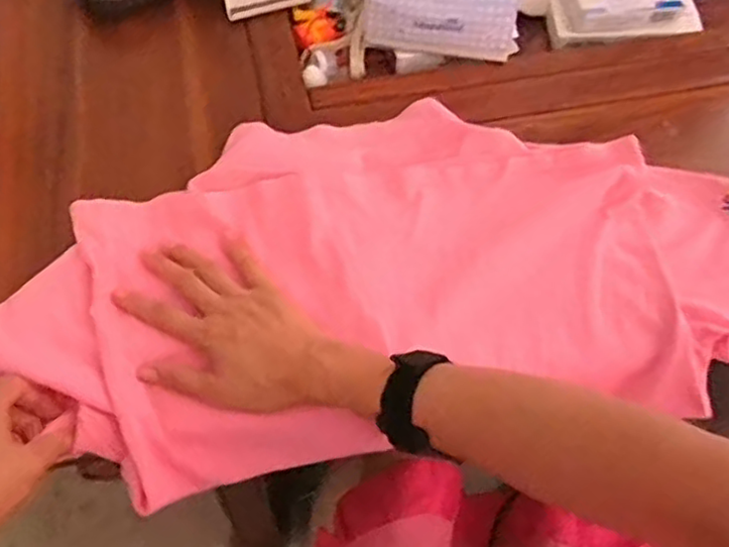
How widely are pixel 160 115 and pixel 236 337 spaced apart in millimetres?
258

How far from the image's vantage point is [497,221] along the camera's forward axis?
23.28 inches

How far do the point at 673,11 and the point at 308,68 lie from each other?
14.42 inches

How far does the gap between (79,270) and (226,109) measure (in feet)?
0.710

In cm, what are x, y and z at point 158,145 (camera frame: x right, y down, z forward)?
(-18.9, -11.5, 61.5)

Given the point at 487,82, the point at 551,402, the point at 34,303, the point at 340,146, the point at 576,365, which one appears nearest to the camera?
the point at 551,402

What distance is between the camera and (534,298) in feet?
1.856

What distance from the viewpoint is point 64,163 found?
59.2cm

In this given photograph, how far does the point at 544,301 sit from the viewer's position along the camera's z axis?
0.566m

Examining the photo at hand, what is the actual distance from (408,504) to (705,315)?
0.309m

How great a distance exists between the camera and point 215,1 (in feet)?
2.302

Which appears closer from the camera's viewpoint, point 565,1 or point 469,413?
point 469,413

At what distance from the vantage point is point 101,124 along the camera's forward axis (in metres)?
0.618

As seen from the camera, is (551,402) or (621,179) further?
(621,179)

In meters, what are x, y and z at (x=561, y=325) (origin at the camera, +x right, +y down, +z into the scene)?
(0.151, 0.042, 0.560)

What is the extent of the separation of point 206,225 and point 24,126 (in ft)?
0.677

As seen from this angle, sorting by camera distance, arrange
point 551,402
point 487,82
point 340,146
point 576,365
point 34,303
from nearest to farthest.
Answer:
point 551,402, point 34,303, point 576,365, point 340,146, point 487,82

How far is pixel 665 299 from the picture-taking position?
0.567 meters

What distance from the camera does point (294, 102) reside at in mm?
653

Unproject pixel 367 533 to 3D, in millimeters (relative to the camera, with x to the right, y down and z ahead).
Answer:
(1, 249, 648)

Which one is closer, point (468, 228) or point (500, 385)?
point (500, 385)

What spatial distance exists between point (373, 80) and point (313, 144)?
5.15 inches

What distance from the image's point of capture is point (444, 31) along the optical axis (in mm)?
671
